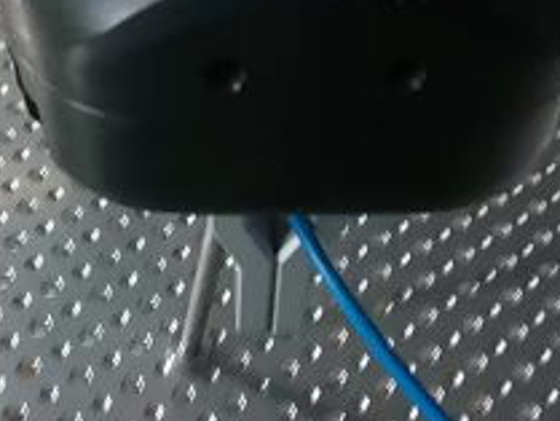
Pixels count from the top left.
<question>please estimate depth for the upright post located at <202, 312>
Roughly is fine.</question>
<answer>About 293mm.</answer>
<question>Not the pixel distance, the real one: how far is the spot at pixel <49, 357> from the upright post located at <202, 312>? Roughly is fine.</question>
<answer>About 65mm.</answer>
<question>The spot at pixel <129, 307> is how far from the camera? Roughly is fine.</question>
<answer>About 329mm.</answer>
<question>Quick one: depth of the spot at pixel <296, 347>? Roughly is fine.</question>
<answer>About 334mm.</answer>
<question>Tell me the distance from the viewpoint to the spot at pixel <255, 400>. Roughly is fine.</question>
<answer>About 313mm.</answer>
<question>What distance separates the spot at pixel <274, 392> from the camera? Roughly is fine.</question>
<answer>About 317mm.</answer>
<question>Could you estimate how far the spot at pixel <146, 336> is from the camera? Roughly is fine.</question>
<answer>About 320mm.</answer>
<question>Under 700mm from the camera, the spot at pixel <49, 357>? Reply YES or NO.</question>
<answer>YES.</answer>
